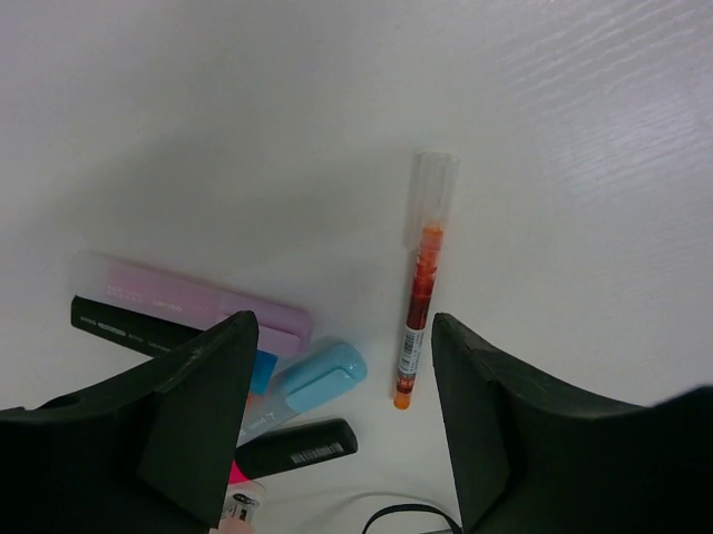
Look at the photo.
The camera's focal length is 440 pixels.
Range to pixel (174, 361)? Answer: I'd say 9.8 cm.
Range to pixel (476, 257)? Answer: I'd say 19.4 cm.
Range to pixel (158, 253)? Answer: I'd say 20.5 cm.
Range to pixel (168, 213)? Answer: I'd say 19.4 cm.
